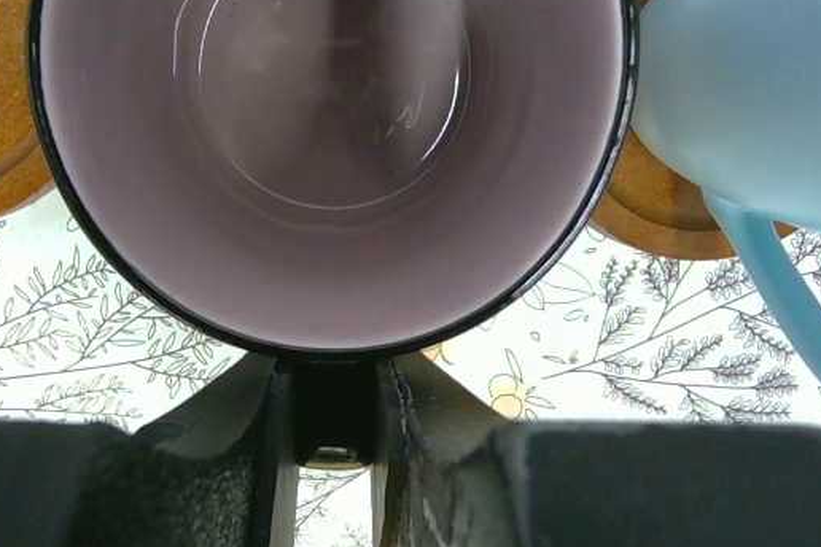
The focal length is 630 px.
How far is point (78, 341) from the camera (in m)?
0.193
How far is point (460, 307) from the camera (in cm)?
9.5
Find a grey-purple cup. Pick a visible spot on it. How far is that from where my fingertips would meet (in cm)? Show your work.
Where the fingertips would meet: pixel (336, 318), depth ~ 14.9 cm
Grey-purple cup: pixel (331, 81), depth ~ 13.1 cm
Forward = object depth - fingertip depth = 13.1 - 14.9 = -1.8 cm
Right of the fingertips ~ -0.1 cm
Down from the fingertips ~ -5.2 cm
Distance = sqrt(forward**2 + right**2 + down**2) = sqrt((-1.8)**2 + (-0.1)**2 + (-5.2)**2) = 5.5 cm
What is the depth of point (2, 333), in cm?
19.1
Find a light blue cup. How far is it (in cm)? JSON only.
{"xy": [739, 107], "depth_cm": 12.2}
